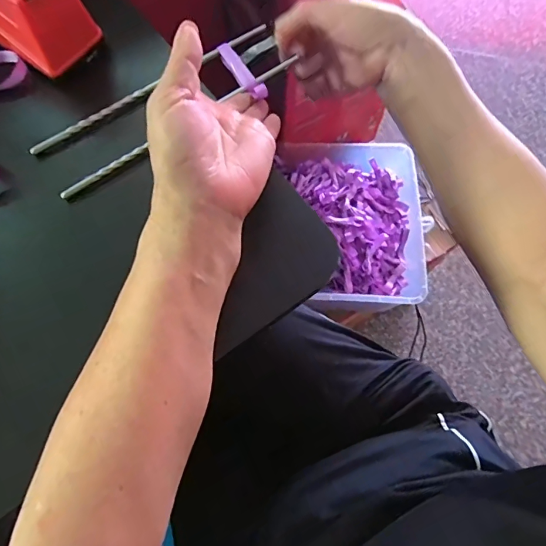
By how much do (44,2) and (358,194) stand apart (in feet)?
1.732

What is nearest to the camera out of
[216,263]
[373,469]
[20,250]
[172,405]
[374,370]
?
[172,405]

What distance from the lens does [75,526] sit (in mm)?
198

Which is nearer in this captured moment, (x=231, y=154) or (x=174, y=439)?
(x=174, y=439)

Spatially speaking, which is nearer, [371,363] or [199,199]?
[199,199]

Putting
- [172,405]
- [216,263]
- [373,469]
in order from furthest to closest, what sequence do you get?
[373,469] → [216,263] → [172,405]

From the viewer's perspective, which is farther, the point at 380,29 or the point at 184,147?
the point at 380,29

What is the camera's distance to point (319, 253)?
0.294m

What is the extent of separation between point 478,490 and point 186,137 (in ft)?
0.927

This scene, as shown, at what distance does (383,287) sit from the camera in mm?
694

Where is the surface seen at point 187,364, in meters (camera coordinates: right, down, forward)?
(-0.048, 0.052, 0.235)

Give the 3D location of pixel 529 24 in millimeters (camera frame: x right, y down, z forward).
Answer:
(875, -849, 1426)

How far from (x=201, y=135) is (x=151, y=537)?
0.221m

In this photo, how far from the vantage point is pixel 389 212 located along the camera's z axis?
743mm

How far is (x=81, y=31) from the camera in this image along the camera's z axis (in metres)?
0.347

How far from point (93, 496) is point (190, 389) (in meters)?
0.068

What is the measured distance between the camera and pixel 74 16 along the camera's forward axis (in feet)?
1.105

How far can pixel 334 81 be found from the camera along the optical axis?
1.346ft

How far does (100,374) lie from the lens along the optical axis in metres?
0.222

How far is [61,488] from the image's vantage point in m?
0.202

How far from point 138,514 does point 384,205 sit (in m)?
0.647

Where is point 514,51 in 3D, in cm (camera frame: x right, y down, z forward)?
(80.4, -73.9, 139.3)

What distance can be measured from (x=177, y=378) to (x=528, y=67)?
5.321 feet
